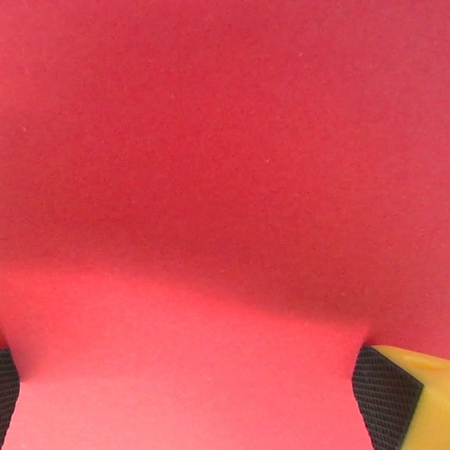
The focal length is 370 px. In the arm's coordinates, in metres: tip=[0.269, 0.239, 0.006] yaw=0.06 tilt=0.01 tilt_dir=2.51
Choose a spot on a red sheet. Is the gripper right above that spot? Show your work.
Red sheet: pixel (180, 201)
Going straight down, the gripper lands at: (185, 365)
Error right in the image ≈ 0.000 m
Error up in the image ≈ 0.045 m
Image right, in the arm's axes = (cos(yaw), sin(yaw)) = (cos(0.06), sin(0.06)) = (0.998, 0.060)
Image up, in the arm's axes = (-sin(yaw), cos(yaw)) = (-0.060, 0.998)
Move = error right × image right + error up × image up = 0.000 × (0.998, 0.060) + 0.045 × (-0.060, 0.998) = (-0.003, 0.045) m
New position = tip + move = (0.269, 0.239) + (-0.003, 0.045) = (0.266, 0.284) m
Length of the move = √((-0.003)² + 0.045²) = 0.045 m
Lined up (within 0.02 m)? 0.045 ≥ 0.02, so no
